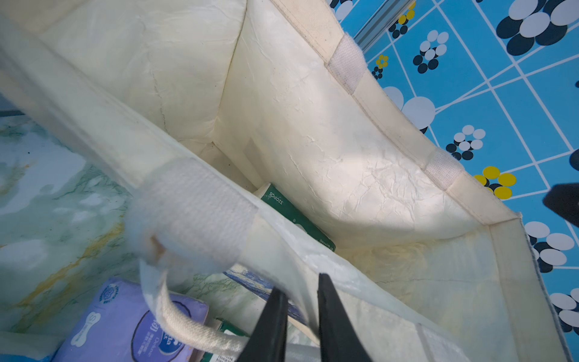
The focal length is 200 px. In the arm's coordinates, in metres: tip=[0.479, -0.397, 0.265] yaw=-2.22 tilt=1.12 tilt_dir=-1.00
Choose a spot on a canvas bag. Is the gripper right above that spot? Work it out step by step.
Canvas bag: pixel (260, 83)
Where the gripper would land: (192, 294)
Gap right in the picture ≈ -0.018 m (measured in the arm's xy plane; from this camera angle, the point appears right of the landing spot)
Gap up in the picture ≈ 0.164 m
Picture right, in the arm's axes = (cos(yaw), sin(yaw)) = (cos(-2.22), sin(-2.22)) = (-0.605, -0.797)
Picture up, in the arm's axes = (-sin(yaw), cos(yaw)) = (0.797, -0.605)
Move = gap right × picture right + gap up × picture up = -0.018 × (-0.605, -0.797) + 0.164 × (0.797, -0.605) = (0.142, -0.085) m
Target = tip + move = (0.479, -0.397) + (0.142, -0.085) = (0.621, -0.482) m
Length of the move = √(0.142² + (-0.085)²) = 0.165 m
Lined up (within 0.02 m)? 0.165 ≥ 0.02, so no
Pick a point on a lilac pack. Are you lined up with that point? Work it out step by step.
Lilac pack: pixel (117, 332)
Where the gripper would land: (192, 294)
Gap right in the picture ≈ -0.064 m
Gap up in the picture ≈ -0.028 m
Picture right, in the arm's axes = (cos(yaw), sin(yaw)) = (cos(-2.22), sin(-2.22)) = (-0.605, -0.797)
Picture up, in the arm's axes = (-sin(yaw), cos(yaw)) = (0.797, -0.605)
Move = gap right × picture right + gap up × picture up = -0.064 × (-0.605, -0.797) + (-0.028) × (0.797, -0.605) = (0.016, 0.068) m
Target = tip + move = (0.479, -0.397) + (0.016, 0.068) = (0.495, -0.329) m
Length of the move = √(0.016² + 0.068²) = 0.070 m
Lined up (within 0.02 m)? 0.070 ≥ 0.02, so no
